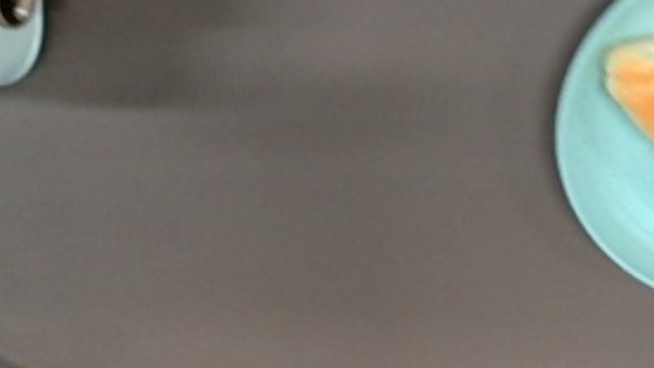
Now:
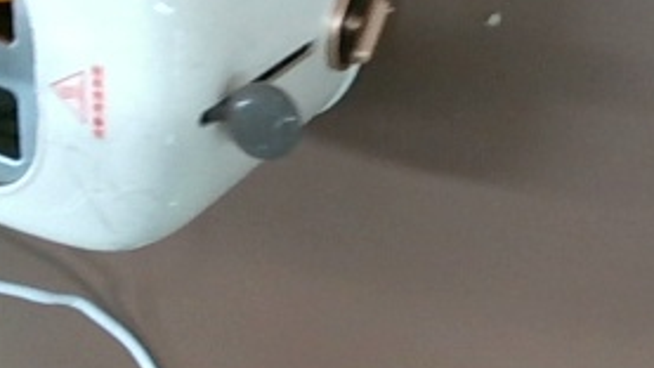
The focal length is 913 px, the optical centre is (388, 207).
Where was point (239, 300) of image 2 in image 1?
[14, 254]
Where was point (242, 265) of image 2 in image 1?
[8, 222]
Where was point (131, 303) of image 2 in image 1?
out of view
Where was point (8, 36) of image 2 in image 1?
out of view
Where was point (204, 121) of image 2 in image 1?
out of view
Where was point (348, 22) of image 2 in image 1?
out of view
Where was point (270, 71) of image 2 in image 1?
out of view
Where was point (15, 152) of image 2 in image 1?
out of view
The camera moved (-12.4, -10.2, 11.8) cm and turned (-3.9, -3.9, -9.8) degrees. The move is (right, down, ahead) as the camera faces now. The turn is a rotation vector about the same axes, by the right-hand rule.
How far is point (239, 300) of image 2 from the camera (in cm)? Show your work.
In image 1: (14, 254)
Lens distortion: small
Corrected for the turn = (14, 254) rotated by (3.9, 3.9, 9.8) degrees = (87, 134)
Parallax in y = 134 - 300 = -166 px
Pixels from centre = 134 - 207 = -73 px
Depth = (focal length * move down - pixels from centre * move ahead) / parallax = (913 * (-10.2) - (-73) * 11.8) / (-166) = (-9312.6 - (-861.4)) / (-166) = -8451.2 / (-166) = 50.9 cm
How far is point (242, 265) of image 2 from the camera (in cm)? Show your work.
In image 1: (8, 222)
Lens distortion: small
Corrected for the turn = (8, 222) rotated by (3.9, 3.9, 9.8) degrees = (86, 102)
Parallax in y = 102 - 265 = -163 px
Pixels from centre = 102 - 207 = -105 px
Depth = (focal length * move down - pixels from centre * move ahead) / parallax = (913 * (-10.2) - (-105) * 11.8) / (-163) = (-9312.6 - (-1239)) / (-163) = -8073.6 / (-163) = 49.5 cm
